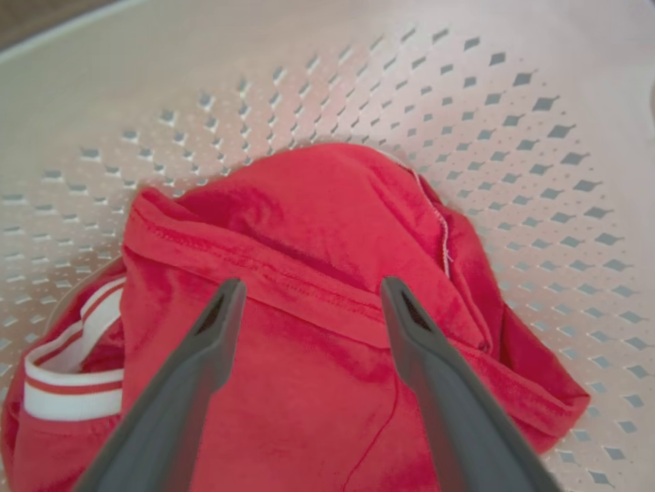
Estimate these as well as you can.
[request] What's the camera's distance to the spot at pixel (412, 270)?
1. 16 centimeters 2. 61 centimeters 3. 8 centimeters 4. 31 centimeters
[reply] 1.
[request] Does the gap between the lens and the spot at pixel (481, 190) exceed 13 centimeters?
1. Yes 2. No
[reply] 1.
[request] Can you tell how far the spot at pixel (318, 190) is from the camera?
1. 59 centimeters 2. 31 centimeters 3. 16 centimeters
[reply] 3.
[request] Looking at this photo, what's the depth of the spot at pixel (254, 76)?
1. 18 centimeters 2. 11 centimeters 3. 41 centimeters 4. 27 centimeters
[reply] 2.
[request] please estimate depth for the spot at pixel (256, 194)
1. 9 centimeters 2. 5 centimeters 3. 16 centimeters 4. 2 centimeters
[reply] 3.
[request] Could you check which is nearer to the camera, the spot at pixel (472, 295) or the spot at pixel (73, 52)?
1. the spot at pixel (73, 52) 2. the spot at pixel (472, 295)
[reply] 1.
